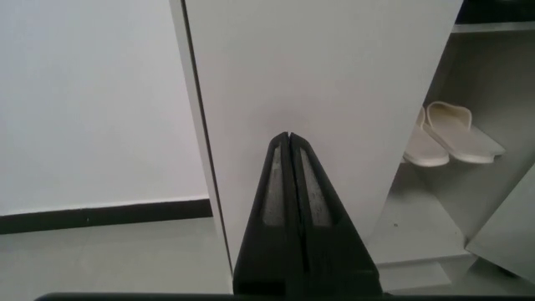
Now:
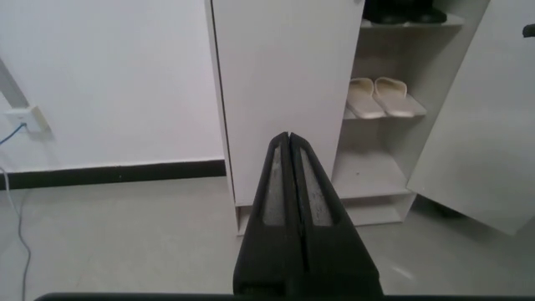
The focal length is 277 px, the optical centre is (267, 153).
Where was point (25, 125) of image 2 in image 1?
out of view
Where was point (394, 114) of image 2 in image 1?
[464, 160]
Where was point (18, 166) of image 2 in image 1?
out of view
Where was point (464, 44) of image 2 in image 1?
out of view
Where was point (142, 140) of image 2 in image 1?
[112, 178]
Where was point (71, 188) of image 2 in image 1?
[26, 235]
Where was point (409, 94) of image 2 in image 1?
[474, 124]
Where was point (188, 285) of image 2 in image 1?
out of view
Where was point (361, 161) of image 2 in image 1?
[399, 207]
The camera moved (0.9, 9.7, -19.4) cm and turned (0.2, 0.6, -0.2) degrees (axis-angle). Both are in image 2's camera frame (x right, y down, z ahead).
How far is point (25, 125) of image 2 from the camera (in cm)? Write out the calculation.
In image 1: out of view, so can't triangulate
Depth ≈ 74.4 cm
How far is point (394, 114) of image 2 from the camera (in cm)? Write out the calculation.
In image 1: (464, 160)
Lens distortion: small
With the camera's turn undone = (464, 160) rotated by (-0.2, -0.6, 0.2) degrees = (460, 162)
Parallax in x = 460 - 394 = 66 px
Pixels from centre = 460 - 267 = 193 px
Depth = (focal length × move right - pixels from centre × move ahead) / parallax = (277 × 0.9 - 193 × (-19.4)) / 66 = (249.3 - (-3744.2)) / 66 = 3993.5 / 66 = 60.5 cm
